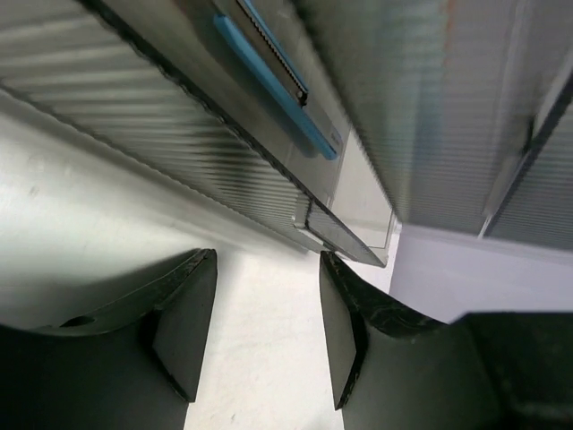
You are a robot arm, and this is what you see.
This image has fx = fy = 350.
From this vantage point, how far off is point (35, 281)? A rough figure will do.
Answer:
Around 9 cm.
More than 23 cm between the camera and point (500, 141)? Return a boolean.
Answer:
False
6 cm: is point (344, 113) farther than that from the camera? Return a boolean.
Answer:
True
How far off is point (557, 144) from whoever took this picture? A rough figure will do.
Answer:
Around 10 cm.
Is point (340, 348) further away from the camera than point (362, 341)? Return a boolean.
Answer:
True
distance camera point (62, 284)
A rough figure will do.
Answer:
Around 10 cm.
